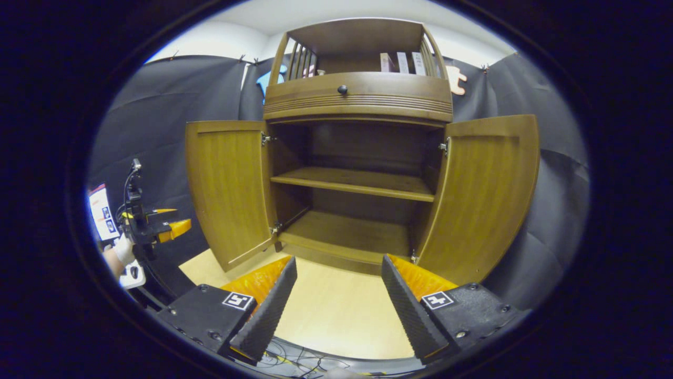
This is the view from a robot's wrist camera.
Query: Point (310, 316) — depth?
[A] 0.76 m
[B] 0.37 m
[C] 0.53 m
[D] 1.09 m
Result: B
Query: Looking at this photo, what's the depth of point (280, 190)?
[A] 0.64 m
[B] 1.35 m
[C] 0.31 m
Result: A
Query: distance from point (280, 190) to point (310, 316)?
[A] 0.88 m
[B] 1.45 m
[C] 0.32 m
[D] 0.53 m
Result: D
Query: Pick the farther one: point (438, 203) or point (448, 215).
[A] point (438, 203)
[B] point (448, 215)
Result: A
